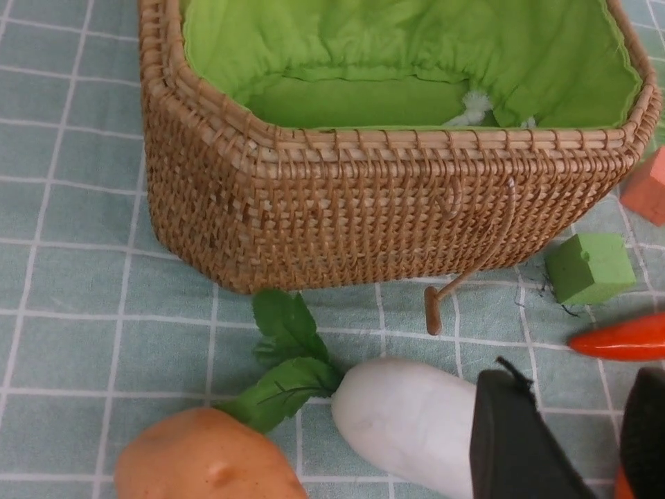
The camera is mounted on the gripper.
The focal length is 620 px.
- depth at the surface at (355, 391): 12.3 inches.
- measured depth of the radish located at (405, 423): 11.8 inches.
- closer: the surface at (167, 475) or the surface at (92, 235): The surface at (167, 475).
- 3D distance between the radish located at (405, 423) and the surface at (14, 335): 7.8 inches.
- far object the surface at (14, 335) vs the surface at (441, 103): The surface at (441, 103).
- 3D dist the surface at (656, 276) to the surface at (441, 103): 7.5 inches.
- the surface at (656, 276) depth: 17.2 inches.
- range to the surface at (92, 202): 14.1 inches.
